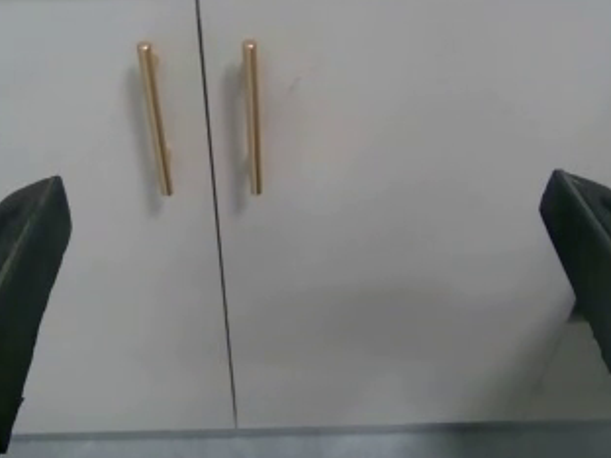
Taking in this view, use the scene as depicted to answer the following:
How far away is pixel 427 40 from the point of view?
510mm

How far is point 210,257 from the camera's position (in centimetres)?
65.9

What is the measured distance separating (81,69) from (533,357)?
63.6 centimetres

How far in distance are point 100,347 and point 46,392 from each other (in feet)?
0.409

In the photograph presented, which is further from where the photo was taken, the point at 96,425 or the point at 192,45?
the point at 96,425

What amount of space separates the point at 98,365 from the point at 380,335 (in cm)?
34.6

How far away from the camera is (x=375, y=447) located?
988 mm

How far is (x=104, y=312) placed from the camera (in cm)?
70.3

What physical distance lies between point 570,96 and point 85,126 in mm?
418

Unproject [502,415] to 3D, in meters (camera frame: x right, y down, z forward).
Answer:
(0.272, 0.262, 0.912)

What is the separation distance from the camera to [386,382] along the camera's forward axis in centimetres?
84.1

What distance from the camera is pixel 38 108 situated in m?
0.522

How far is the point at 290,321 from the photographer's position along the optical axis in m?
0.741

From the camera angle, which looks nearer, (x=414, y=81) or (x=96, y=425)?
(x=414, y=81)

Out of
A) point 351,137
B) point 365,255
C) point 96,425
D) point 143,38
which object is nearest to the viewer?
point 143,38

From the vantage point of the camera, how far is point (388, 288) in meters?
0.713

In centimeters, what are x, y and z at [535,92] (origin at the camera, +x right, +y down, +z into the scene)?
(19.3, -11.5, 55.5)

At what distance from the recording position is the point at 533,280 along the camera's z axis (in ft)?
2.374

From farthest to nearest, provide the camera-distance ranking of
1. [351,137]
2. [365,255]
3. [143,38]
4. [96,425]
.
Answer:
1. [96,425]
2. [365,255]
3. [351,137]
4. [143,38]

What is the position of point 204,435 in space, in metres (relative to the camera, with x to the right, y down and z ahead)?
(-0.160, 0.322, 0.983)

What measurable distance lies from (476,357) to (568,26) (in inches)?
17.32

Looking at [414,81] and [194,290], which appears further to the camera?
[194,290]

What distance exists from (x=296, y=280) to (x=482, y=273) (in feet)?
0.664
